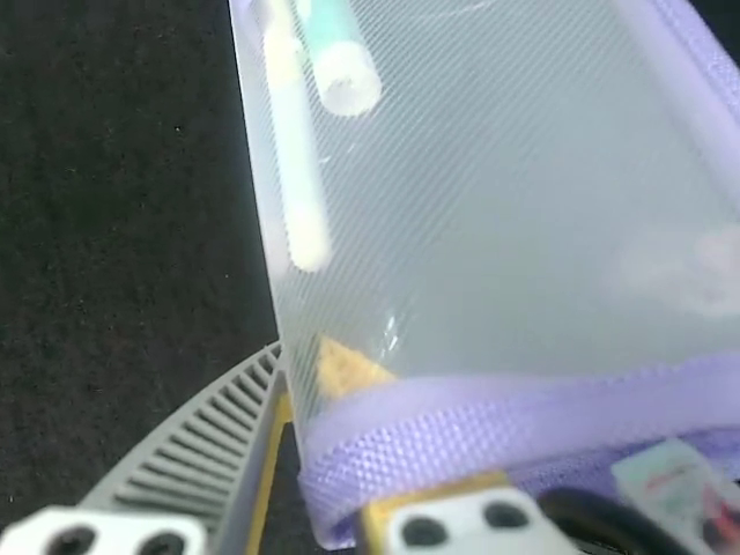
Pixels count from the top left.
What's the camera depth reading for the spot at <177, 535>?
7.2 cm

What's the camera depth reading for the spot at <256, 402>?
10.9 cm

What's the camera depth reading for the spot at <221, 361>?
25.2 cm

What's the camera depth reading for the spot at <135, 36>?
22.3 cm

What's the camera depth reading for the spot at <58, 338>?
25.0 cm

